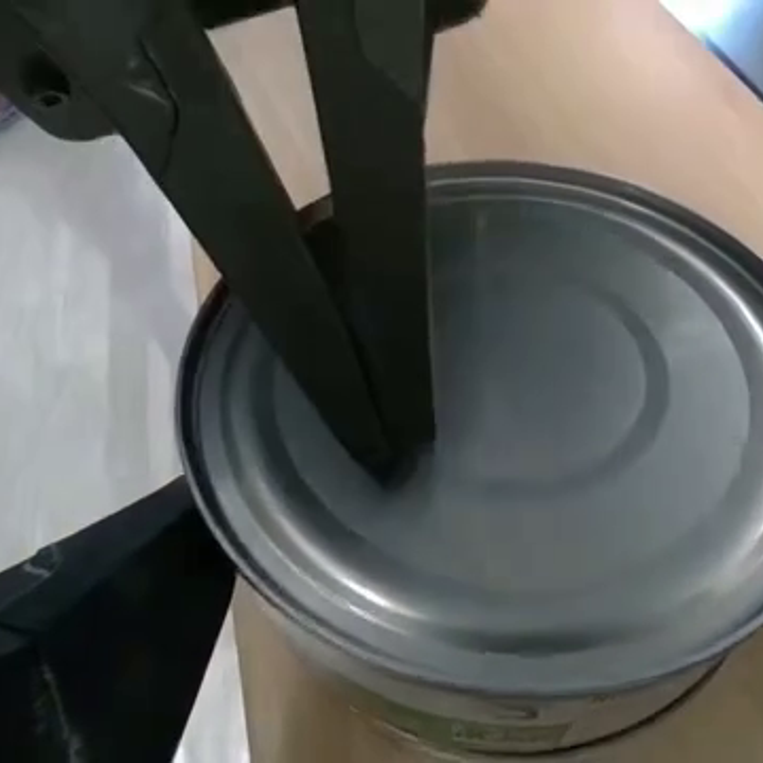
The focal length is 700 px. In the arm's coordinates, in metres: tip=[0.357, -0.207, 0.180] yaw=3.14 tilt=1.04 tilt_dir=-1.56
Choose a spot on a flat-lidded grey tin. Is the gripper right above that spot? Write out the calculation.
Flat-lidded grey tin: pixel (520, 594)
Going straight down, the gripper lands at: (519, 501)
Gap right in the image: about -0.003 m
Gap up in the image: about -0.024 m
Image right, in the arm's axes = (cos(yaw), sin(yaw)) = (cos(3.14), sin(3.14)) = (-1.000, 0.002)
Image up, in the arm's axes = (-sin(yaw), cos(yaw)) = (-0.002, -1.000)
Move = gap right * image right + gap up * image up = -0.003 * (-1.000, 0.002) + (-0.024) * (-0.002, -1.000) = (0.003, 0.024) m
Target = tip + move = (0.357, -0.207) + (0.003, 0.024) = (0.360, -0.183) m
Distance to move = sqrt(0.003^2 + 0.024^2) = 0.024 m
Lined up (within 0.02 m)? 0.024 >= 0.02, so no
